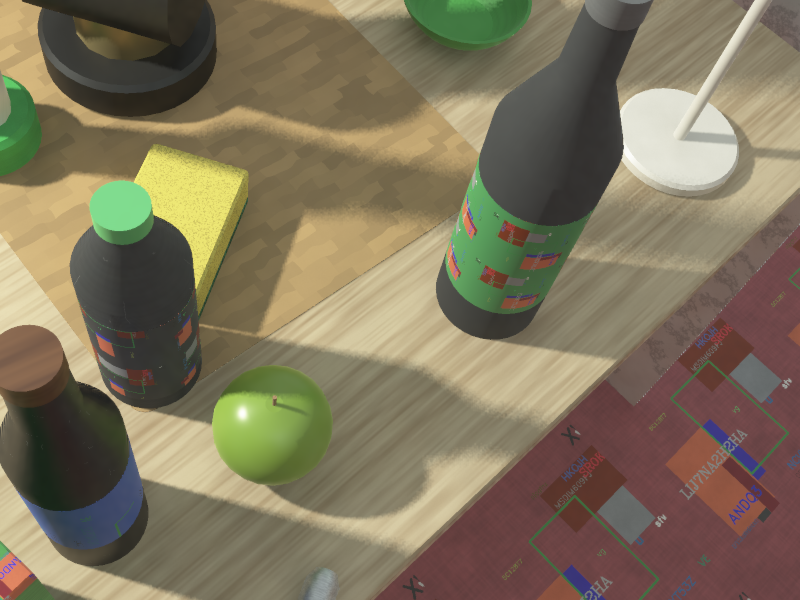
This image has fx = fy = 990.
The Euclidean distance from the spot at <511, 174> to the bottle at <539, 177> measures 17 mm.
The Euclidean distance from the spot at <673, 576> to the spot at <651, 509> measures 97 mm.
The Euclidean distance from the spot at <187, 110> to the spot at <582, 495> measures 892 mm.
The Euclidean distance from the spot at <44, 409> to the spot at <98, 448> measures 55 mm.
From where the picture was taken, the bottle at <539, 177> is about 534 mm away.
